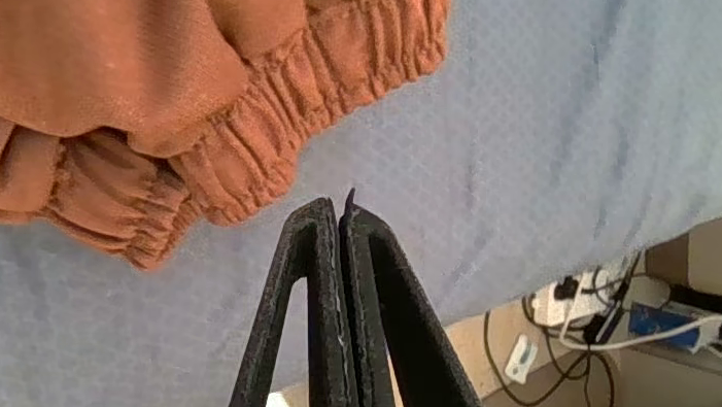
### Please tell me the depth of the spot at pixel (420, 154) as seen from the camera. Tell me briefly.
The spot at pixel (420, 154) sits about 28.6 cm away.

### Looking at this photo, what's the depth of the spot at pixel (695, 284)? Tell me briefly.
About 131.0 cm.

### Verify: the spot at pixel (721, 46) has smaller depth from the camera than the spot at pixel (572, 48). (Y/N)
N

### Quick one: depth of the spot at pixel (318, 44)? Tell me briefly.
About 19.7 cm.

### Am I right that the spot at pixel (507, 403) is closer to the camera than the spot at pixel (220, 52), or not? (Y/N)
N

